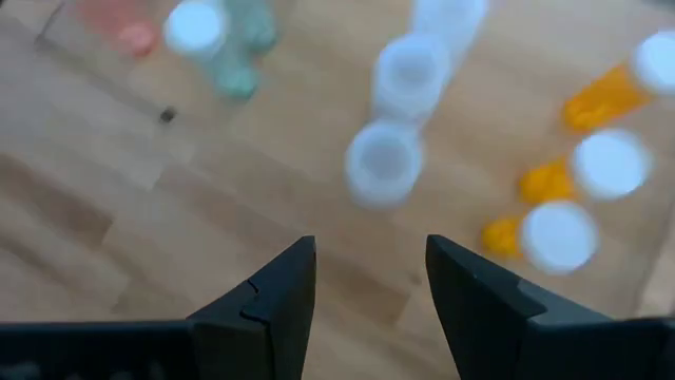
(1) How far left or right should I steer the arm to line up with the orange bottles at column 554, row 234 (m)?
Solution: right: 0.068 m
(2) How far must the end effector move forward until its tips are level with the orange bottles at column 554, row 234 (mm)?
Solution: 18 mm
